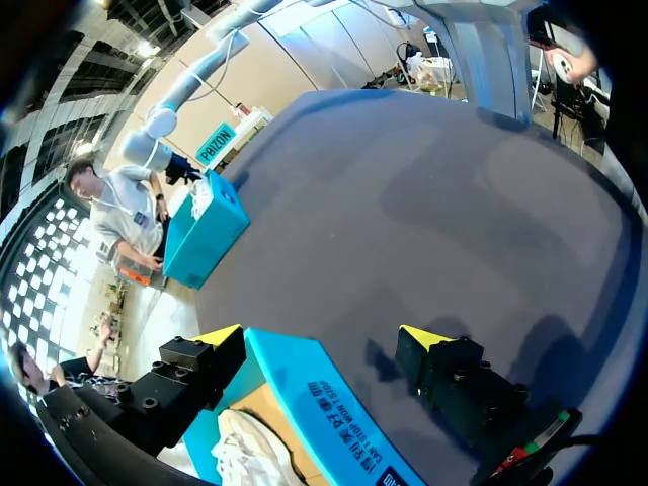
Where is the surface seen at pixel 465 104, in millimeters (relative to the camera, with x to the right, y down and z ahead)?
(367, -367, 363)

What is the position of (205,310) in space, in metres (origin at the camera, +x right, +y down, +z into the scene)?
(-0.353, 0.188, 0.558)

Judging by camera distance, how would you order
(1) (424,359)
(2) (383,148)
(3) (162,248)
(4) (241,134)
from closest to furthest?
(1) (424,359)
(2) (383,148)
(3) (162,248)
(4) (241,134)

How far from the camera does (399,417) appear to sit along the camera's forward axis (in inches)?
8.18

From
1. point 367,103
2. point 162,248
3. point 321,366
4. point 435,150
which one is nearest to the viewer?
point 321,366

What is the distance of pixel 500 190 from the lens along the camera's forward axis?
257 millimetres

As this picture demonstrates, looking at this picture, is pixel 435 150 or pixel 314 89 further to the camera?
pixel 314 89

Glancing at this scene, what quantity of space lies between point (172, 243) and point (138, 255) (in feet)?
2.286

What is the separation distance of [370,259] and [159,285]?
13.815 ft

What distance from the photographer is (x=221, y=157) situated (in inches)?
64.30

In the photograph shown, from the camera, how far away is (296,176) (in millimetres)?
583

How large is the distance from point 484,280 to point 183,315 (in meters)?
3.030

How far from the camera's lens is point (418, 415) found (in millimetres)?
196

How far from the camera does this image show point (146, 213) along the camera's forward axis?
102.4 centimetres

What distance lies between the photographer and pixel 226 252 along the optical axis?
61.5cm

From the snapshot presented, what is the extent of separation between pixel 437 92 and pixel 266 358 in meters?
2.529

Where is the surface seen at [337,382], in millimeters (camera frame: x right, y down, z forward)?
(22, 189, 259)

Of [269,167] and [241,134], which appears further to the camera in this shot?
[241,134]

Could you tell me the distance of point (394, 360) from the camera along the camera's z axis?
0.834ft

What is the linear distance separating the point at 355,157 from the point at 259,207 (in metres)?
0.318

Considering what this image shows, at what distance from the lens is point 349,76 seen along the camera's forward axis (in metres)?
1.937

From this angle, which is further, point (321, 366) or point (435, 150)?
point (435, 150)

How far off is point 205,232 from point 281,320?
0.344 metres
